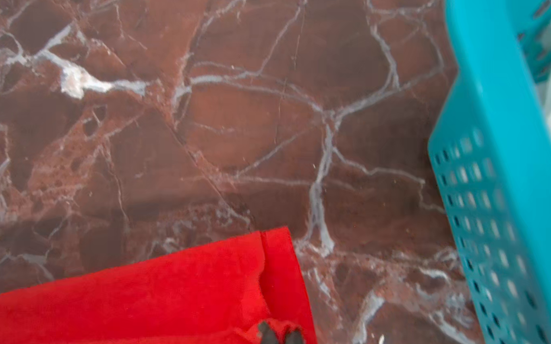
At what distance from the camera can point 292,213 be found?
0.168 meters

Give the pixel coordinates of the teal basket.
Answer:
[487,154]

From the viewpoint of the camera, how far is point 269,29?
18.8cm

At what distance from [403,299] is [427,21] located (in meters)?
0.164

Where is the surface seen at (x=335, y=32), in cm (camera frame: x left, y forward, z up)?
(-4.0, 18.3, 8.5)

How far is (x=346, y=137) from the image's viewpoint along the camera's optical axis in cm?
17.2

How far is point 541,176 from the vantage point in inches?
2.38

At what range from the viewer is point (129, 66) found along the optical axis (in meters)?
0.194

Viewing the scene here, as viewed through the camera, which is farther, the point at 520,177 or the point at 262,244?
the point at 262,244

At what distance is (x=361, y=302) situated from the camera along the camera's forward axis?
0.157 metres

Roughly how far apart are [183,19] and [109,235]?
14.7cm

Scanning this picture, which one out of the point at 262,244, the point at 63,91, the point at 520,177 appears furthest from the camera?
the point at 63,91

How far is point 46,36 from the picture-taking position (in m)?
0.204

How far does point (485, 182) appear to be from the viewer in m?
0.097

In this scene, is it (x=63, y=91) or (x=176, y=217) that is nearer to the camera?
(x=176, y=217)

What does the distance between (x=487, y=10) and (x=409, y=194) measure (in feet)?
0.366

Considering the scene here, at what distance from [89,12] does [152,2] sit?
0.156 ft

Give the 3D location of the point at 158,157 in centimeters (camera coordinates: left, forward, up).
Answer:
(7.7, 18.2, 0.8)
